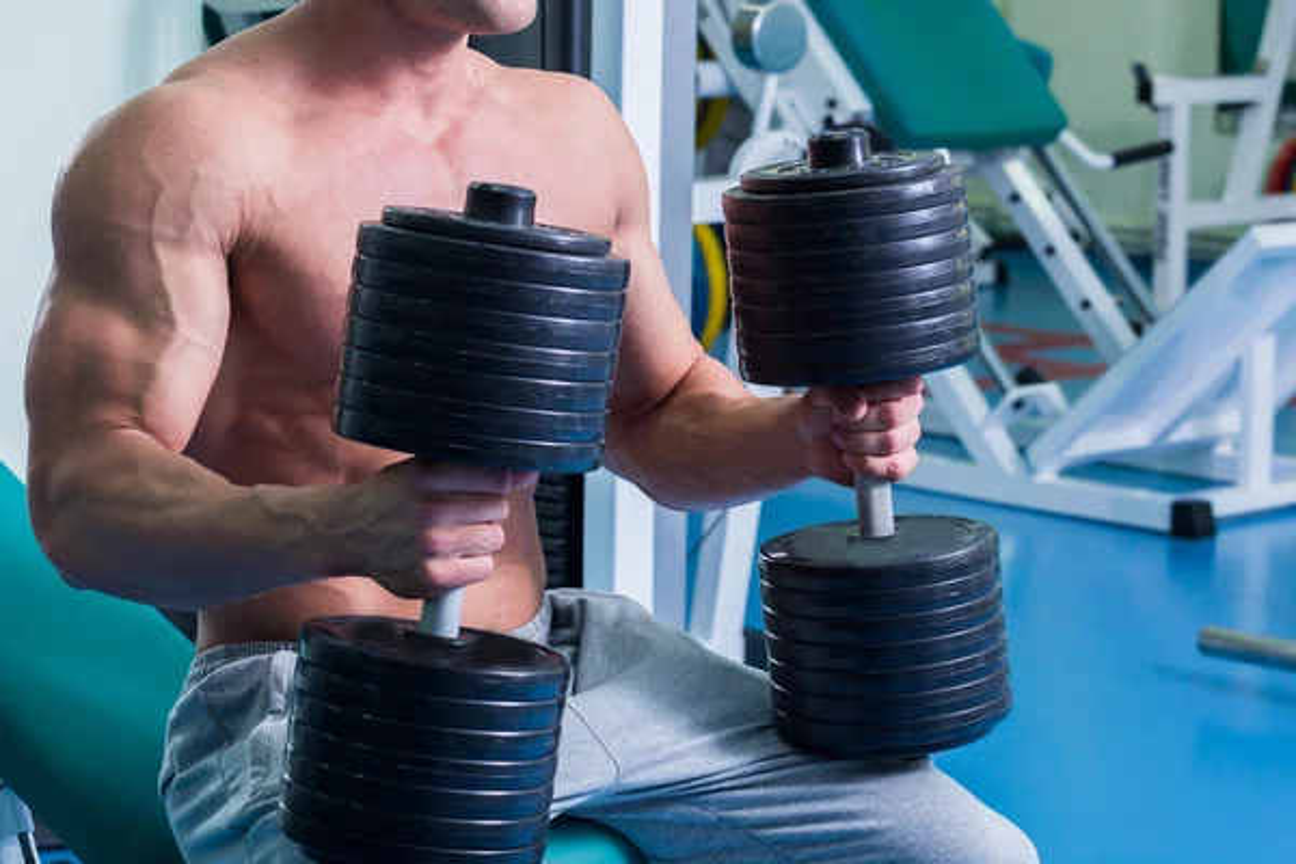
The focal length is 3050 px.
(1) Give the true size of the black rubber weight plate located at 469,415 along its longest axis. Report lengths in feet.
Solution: Around 0.7 feet long.
